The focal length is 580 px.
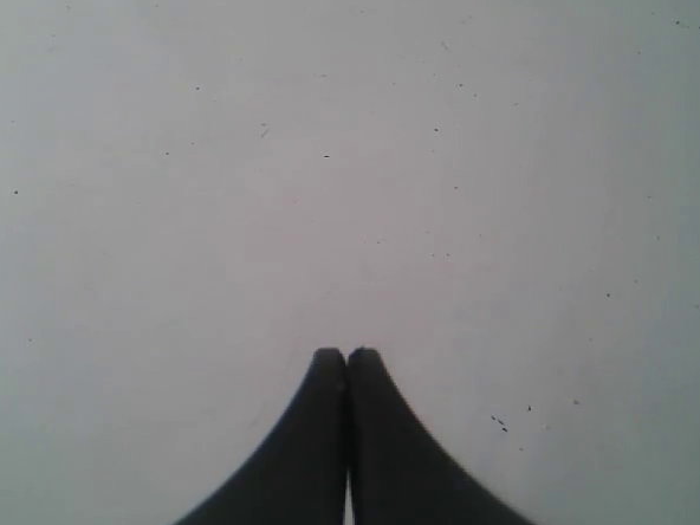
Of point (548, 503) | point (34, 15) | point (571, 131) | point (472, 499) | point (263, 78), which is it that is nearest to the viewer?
point (472, 499)

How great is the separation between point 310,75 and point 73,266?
236 millimetres

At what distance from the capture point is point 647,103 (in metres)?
0.419

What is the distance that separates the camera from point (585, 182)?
374 millimetres

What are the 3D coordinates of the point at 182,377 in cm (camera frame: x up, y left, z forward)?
(-6.0, 8.8, 30.8)

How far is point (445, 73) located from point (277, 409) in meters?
0.298

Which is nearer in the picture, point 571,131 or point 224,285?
point 224,285

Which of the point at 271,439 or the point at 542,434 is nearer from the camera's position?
the point at 271,439

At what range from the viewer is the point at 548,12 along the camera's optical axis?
0.504 meters

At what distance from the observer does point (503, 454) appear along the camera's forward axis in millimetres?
272

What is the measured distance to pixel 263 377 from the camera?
0.305 metres

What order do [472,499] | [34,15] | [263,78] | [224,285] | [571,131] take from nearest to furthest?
[472,499] < [224,285] < [571,131] < [263,78] < [34,15]

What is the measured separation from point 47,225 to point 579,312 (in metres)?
0.335

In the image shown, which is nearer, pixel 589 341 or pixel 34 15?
pixel 589 341

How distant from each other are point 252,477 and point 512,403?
23.4 cm

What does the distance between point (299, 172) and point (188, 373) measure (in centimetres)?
15.9

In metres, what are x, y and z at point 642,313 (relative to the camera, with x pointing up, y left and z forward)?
(-0.027, -0.153, 0.312)

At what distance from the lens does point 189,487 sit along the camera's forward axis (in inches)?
10.77

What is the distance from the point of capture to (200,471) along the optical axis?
0.278 meters

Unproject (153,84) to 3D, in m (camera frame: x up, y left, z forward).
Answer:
(0.148, 0.164, 0.478)

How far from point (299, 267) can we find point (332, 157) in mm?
98

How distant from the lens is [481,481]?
0.870 ft

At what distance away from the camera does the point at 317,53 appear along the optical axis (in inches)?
19.22
